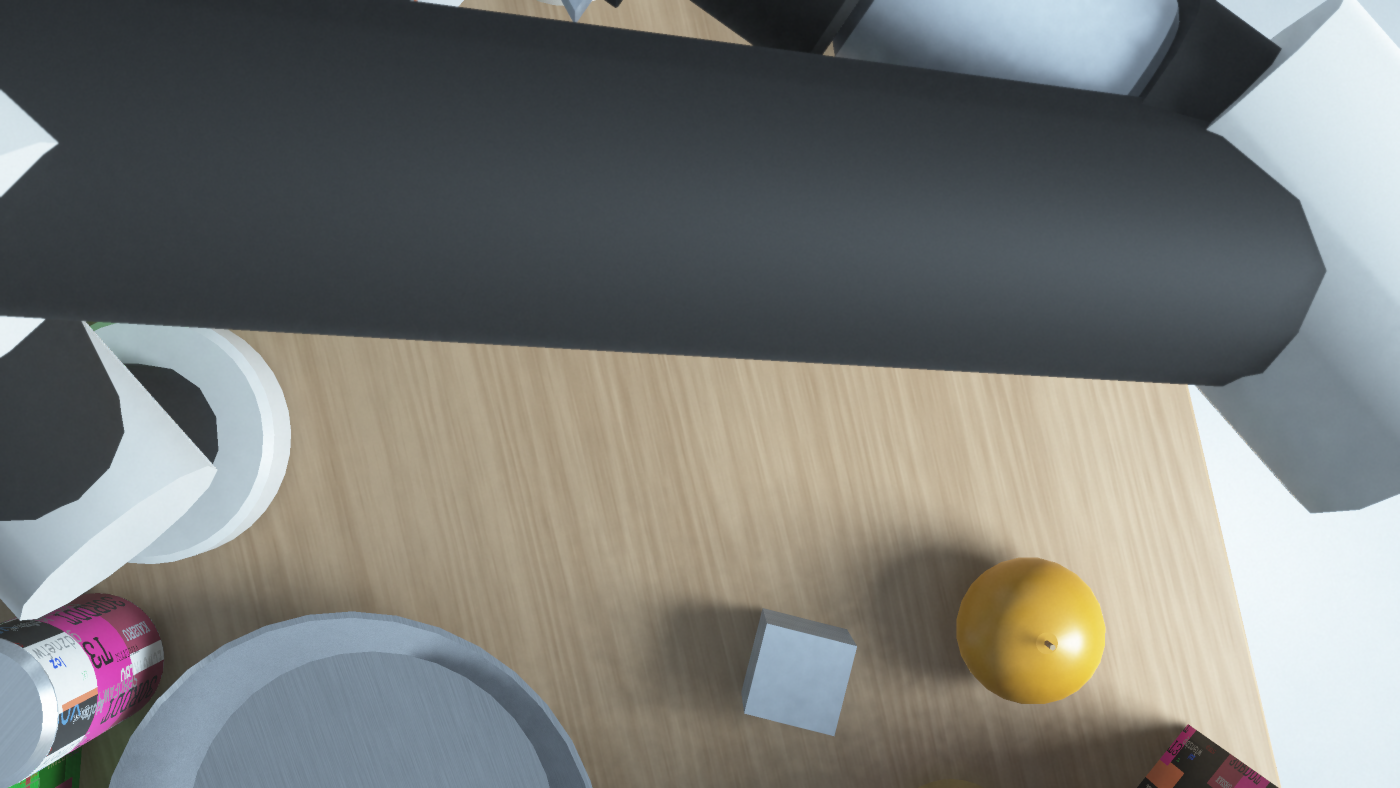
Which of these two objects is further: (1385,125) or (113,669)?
(113,669)

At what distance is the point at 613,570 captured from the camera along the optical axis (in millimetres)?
687

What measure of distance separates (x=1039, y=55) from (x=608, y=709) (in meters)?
0.45

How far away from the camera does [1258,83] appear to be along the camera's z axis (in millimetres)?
321

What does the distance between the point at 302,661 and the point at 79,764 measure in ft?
0.41

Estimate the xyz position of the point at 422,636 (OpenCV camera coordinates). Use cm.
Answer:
(-13.2, 11.6, 65.2)

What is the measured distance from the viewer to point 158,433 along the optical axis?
53.6cm

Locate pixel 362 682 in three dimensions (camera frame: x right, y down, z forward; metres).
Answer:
(-0.169, 0.144, 0.684)

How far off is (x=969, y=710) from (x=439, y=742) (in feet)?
0.88

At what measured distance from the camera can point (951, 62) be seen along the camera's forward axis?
0.34 metres

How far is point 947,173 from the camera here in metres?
0.29

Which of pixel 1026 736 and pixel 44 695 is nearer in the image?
pixel 44 695

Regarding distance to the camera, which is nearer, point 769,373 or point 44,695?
point 44,695

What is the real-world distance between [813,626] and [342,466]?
24.8 cm

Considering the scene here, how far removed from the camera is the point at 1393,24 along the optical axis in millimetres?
1368

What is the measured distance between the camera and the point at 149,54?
244mm

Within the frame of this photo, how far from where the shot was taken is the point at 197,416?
2.062ft

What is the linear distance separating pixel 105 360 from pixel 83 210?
0.33m

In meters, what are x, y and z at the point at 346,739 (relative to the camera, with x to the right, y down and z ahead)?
(-0.177, 0.173, 0.684)

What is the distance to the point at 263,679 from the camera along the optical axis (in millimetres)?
679

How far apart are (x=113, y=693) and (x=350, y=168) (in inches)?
18.11

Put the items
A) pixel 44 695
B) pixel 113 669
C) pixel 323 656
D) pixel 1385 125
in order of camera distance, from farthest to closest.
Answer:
pixel 323 656 > pixel 113 669 > pixel 44 695 > pixel 1385 125

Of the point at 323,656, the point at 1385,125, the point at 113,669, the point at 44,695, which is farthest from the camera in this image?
the point at 323,656
